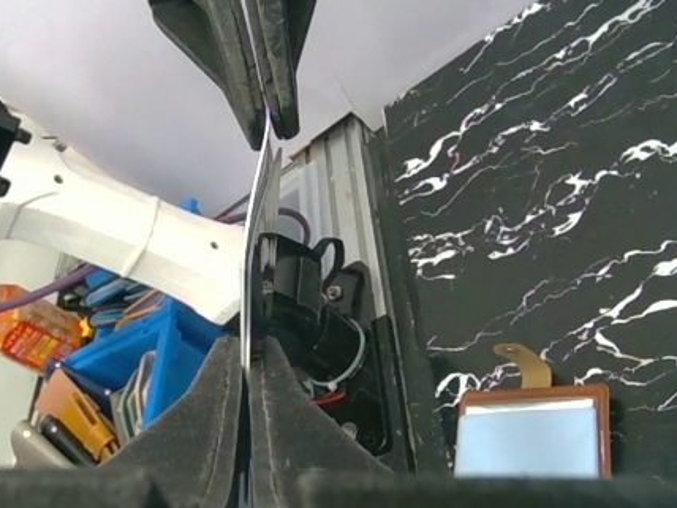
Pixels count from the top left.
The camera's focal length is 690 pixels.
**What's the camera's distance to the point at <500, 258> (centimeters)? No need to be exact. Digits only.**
57

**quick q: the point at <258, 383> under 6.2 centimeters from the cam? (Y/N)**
N

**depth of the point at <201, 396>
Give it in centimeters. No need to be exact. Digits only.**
10

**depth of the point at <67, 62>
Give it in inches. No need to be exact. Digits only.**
28

